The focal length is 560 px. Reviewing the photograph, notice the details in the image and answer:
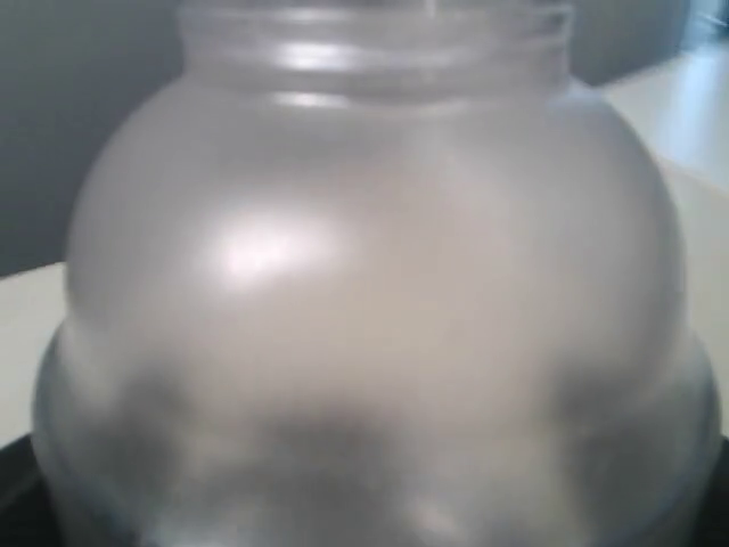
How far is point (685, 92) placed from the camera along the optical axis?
1048mm

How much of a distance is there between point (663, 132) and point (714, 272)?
0.37 meters

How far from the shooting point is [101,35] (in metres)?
0.75

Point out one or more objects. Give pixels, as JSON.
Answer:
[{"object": "bottle", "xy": [366, 285]}]

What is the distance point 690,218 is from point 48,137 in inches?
33.00

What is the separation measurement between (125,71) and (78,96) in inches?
2.84

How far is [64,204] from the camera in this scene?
0.84 meters

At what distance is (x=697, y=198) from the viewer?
0.72 metres

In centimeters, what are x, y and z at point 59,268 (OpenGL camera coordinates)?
(-28.0, -1.9, -52.3)

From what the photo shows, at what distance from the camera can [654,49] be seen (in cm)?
137.8

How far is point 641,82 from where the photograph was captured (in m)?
1.08

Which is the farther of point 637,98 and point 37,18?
point 637,98

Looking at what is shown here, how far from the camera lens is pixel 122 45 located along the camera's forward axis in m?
0.77

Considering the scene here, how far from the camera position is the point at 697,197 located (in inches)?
28.57

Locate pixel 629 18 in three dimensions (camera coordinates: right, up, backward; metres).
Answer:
(0.605, 0.520, -1.284)

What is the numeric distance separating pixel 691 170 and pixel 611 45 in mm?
636
